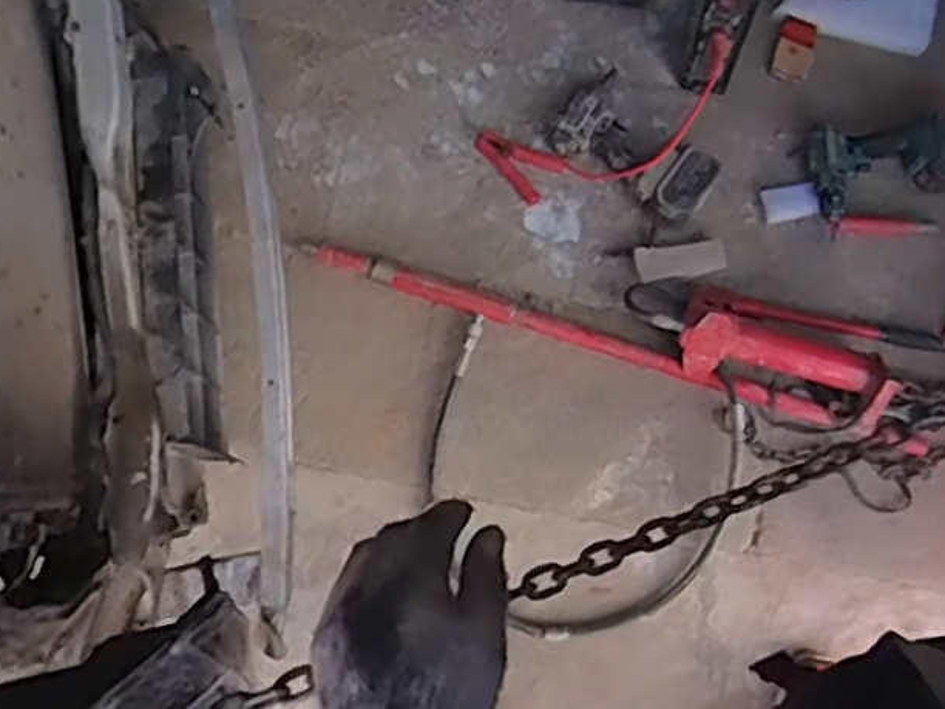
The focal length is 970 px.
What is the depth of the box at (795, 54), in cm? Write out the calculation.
Edges: (803, 21), (784, 82)
Physical size ≈ 10.4 cm
Size in the image = sqrt((803 - 784)^2 + (82 - 21)^2) = 64 px
Depth = focal length * physical size / size in the image = 970 * 10.4 / 64 = 157.6 cm
